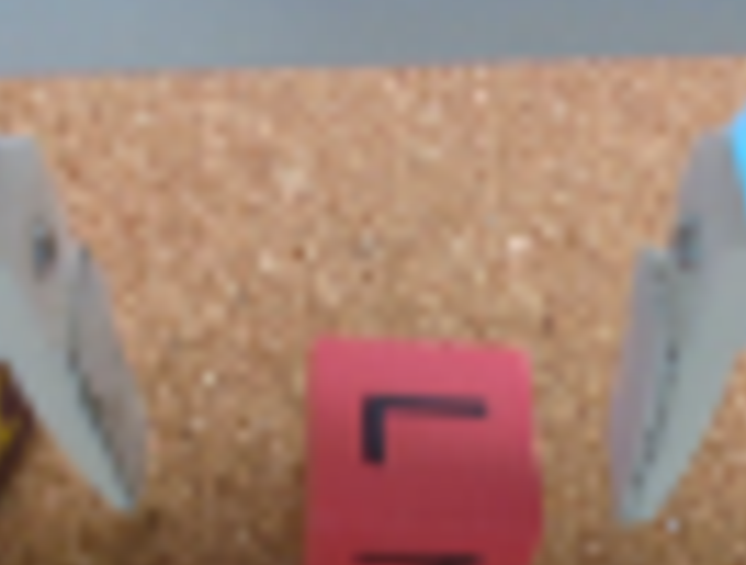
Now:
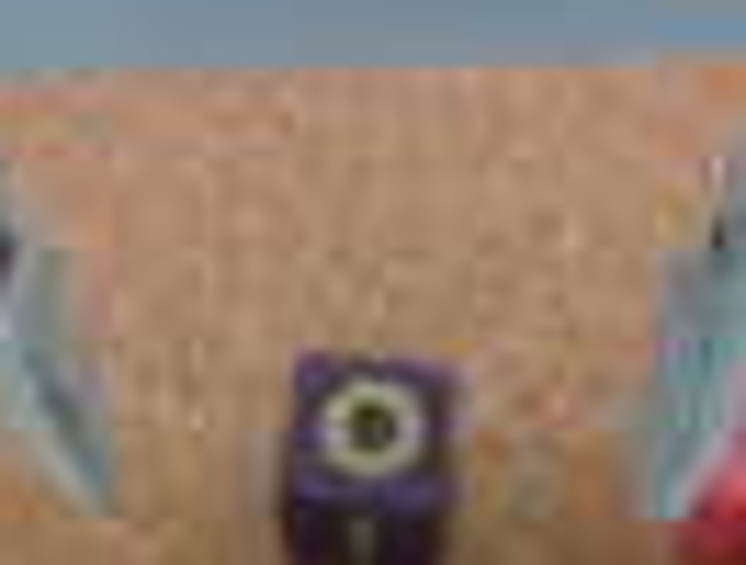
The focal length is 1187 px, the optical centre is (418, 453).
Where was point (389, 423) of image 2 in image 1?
out of view
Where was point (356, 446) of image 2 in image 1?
out of view
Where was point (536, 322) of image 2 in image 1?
[200, 279]
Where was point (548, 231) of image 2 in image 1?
[250, 177]
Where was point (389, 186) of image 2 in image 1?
[64, 91]
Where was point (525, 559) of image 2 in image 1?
out of view
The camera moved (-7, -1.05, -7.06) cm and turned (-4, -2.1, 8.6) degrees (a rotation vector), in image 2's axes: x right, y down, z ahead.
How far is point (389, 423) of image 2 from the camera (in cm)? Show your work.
In image 1: out of view, so can't triangulate
Depth by eye ~ 24.5 cm
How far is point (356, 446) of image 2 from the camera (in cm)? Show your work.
In image 1: out of view, so can't triangulate
Depth by eye ~ 24.2 cm
